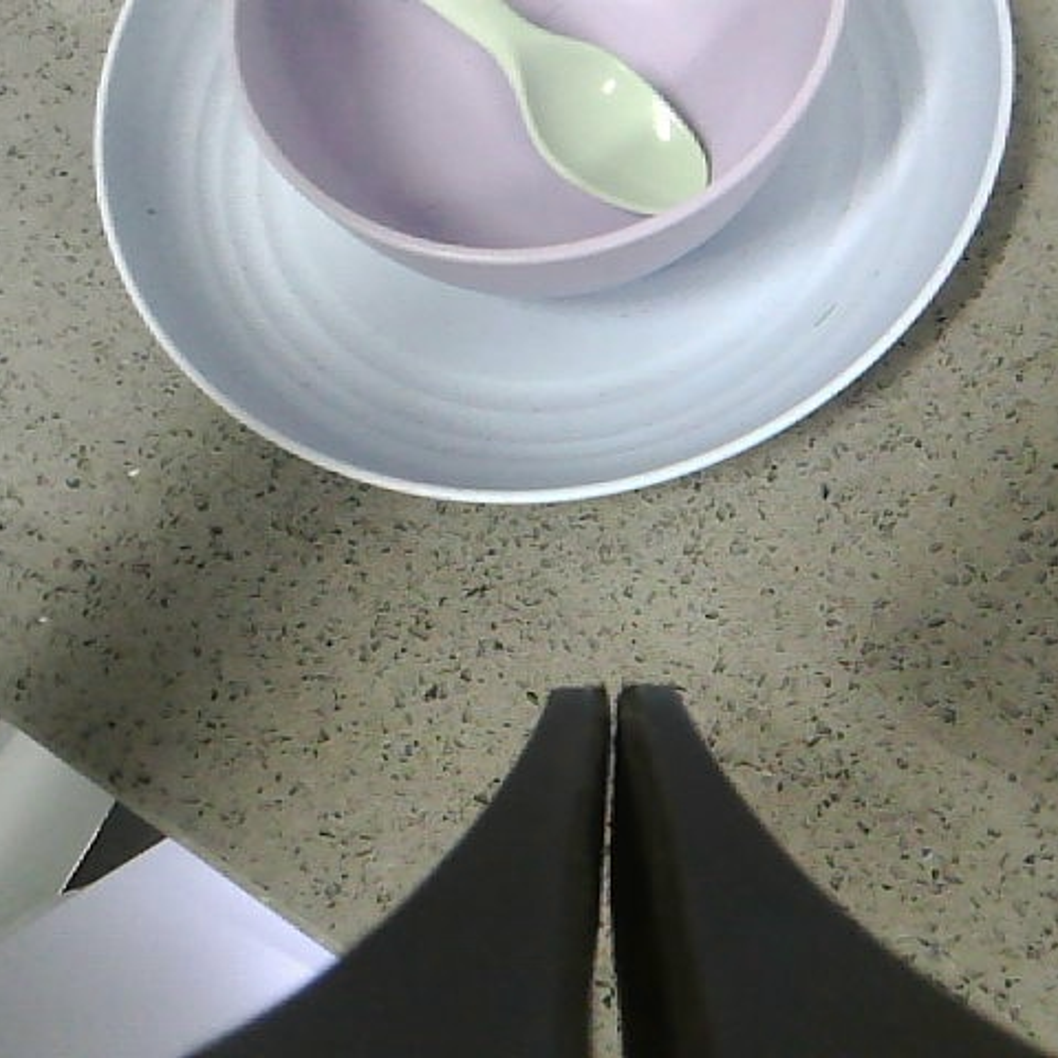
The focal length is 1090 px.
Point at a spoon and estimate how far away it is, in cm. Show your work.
Location: (600, 122)
Edge pixels: (527, 126), (610, 53)
Size in the image = √((610 − 527)² + (126 − 53)²) = 111 px
Physical size ≈ 2.8 cm
Depth = focal length × physical size / size in the image = 1090 × 2.8 / 111 = 27.5 cm
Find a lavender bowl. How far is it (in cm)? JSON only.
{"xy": [384, 115], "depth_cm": 26.7}
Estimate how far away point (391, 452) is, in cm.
23.8
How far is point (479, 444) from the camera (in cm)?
24.4
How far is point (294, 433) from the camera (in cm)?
23.4
